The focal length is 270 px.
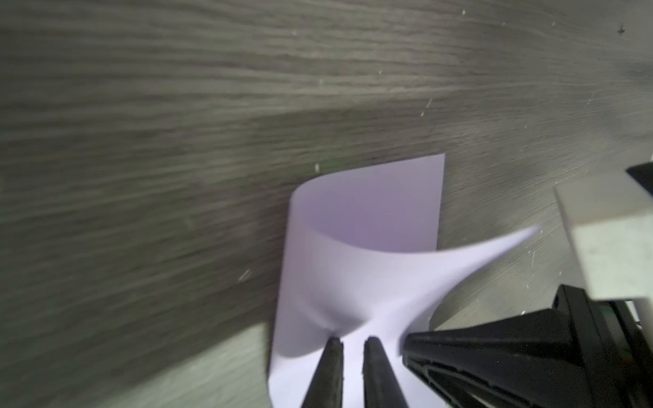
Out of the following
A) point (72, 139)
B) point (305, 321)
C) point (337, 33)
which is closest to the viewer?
point (72, 139)

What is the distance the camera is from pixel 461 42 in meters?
0.12

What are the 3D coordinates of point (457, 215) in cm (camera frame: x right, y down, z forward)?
(7.6, 0.6, 14.9)

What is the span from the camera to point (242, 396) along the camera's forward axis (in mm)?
108

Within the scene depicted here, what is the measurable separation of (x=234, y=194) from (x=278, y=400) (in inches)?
3.39

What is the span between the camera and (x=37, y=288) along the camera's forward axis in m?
0.07

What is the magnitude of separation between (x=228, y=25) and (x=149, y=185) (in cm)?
4.5

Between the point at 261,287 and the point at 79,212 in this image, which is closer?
the point at 79,212

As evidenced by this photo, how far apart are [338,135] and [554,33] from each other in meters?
0.17

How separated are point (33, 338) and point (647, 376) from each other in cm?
19.8

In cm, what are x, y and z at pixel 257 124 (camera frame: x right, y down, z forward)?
(-2.0, -2.3, 8.4)

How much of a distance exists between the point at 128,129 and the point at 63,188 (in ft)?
0.06

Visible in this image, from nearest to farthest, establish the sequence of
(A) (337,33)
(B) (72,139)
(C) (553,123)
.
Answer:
(B) (72,139), (A) (337,33), (C) (553,123)

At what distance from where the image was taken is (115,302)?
0.259 ft

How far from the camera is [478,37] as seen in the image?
4.75 inches

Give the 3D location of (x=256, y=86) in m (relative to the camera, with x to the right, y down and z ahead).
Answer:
(-0.020, -0.032, 0.081)

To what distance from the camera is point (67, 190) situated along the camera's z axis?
6.8 centimetres

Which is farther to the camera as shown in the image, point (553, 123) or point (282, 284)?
point (553, 123)

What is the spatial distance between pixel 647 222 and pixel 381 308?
99 mm

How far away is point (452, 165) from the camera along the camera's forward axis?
135 millimetres

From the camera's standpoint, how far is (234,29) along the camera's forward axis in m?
0.07

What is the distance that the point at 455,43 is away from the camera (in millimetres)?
114

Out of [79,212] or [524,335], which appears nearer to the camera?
[79,212]
